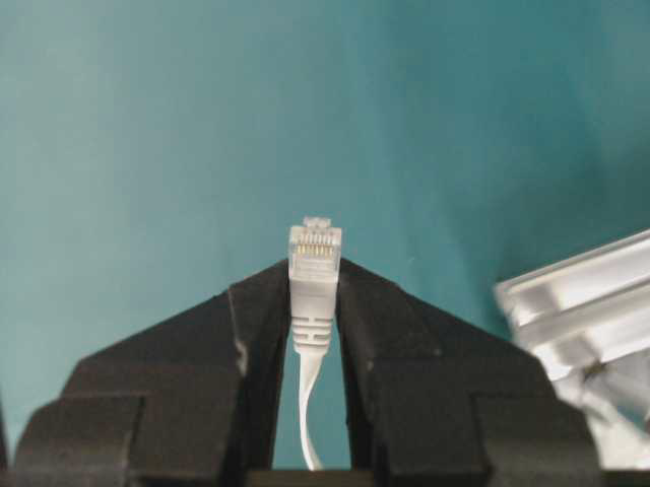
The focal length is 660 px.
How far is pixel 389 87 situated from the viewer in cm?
23.2

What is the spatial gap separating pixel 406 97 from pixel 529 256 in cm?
6.9

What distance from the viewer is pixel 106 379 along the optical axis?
0.258 feet

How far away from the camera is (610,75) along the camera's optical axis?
0.736ft

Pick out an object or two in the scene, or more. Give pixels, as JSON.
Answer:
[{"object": "cord", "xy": [304, 402]}]

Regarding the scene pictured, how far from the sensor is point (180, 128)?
0.239 m

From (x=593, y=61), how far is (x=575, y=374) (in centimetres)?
10.7

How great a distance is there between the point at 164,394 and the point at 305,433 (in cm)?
16.5

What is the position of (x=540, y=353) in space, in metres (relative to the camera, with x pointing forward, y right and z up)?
(0.199, 0.066, -0.030)

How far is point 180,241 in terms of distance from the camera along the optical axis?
239mm

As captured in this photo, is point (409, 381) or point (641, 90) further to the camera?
point (641, 90)

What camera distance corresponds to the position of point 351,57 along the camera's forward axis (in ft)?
0.764

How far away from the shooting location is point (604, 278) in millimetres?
198

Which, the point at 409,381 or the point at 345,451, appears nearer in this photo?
the point at 409,381

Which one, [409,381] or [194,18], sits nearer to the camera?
[409,381]

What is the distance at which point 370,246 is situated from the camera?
0.762 feet

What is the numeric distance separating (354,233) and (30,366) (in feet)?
0.424

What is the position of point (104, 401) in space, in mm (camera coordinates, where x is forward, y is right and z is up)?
(75, -25, -17)
